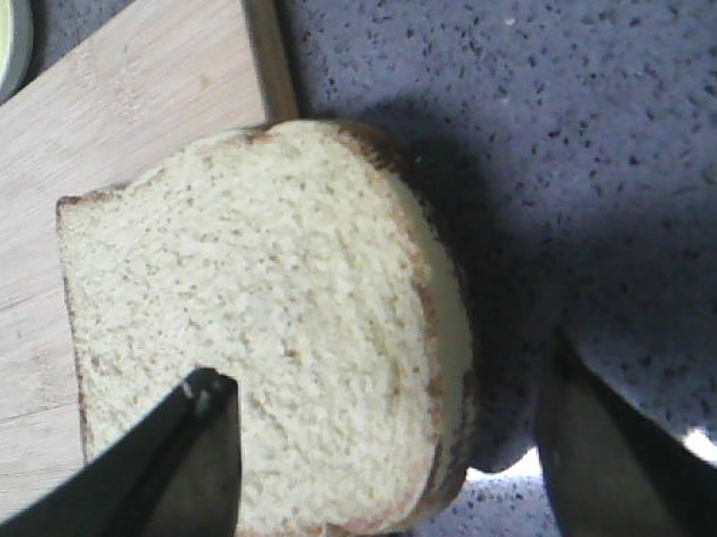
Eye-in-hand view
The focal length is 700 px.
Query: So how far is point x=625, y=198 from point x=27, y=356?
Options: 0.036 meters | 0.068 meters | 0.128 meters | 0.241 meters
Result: 0.241 meters
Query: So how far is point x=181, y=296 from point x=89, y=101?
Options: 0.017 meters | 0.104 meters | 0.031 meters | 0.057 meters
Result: 0.104 meters
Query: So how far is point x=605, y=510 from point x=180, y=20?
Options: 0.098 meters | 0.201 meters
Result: 0.201 meters
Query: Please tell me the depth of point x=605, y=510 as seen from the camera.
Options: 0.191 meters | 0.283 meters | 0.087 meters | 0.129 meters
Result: 0.087 meters
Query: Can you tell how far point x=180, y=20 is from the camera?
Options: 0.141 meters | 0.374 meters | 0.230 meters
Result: 0.230 meters
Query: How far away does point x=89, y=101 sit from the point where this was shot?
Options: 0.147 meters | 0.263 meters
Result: 0.263 meters
